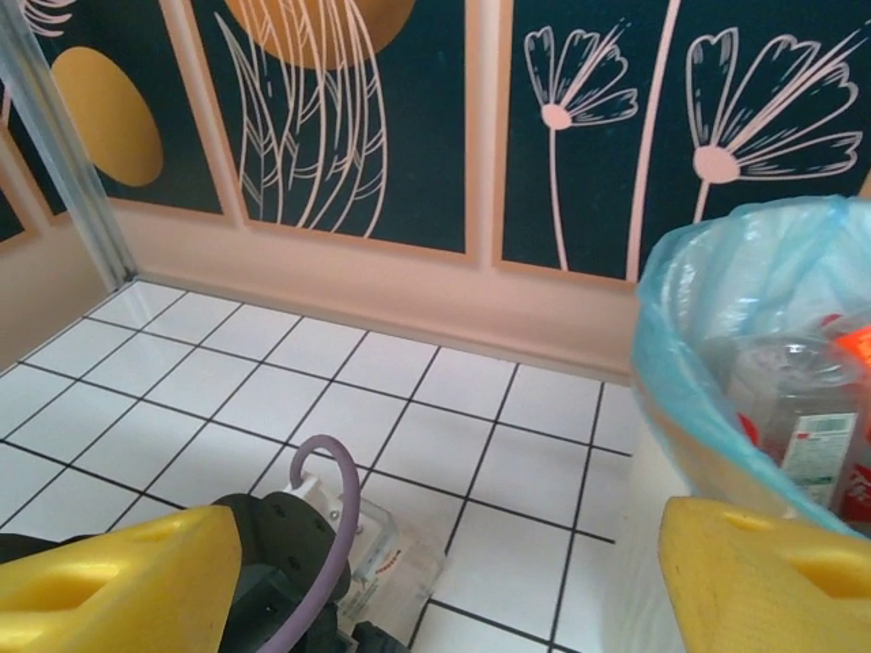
Would it be wrong to say the gripper is to the left of the orange label @ x=858, y=343 in the wrist camera image?
[A] yes
[B] no
Answer: [B]
Should someone behind the camera, looking the same way, grab the orange label @ x=858, y=343 with their left or right hand if they want to reach across their body?
[A] right
[B] left
Answer: [B]
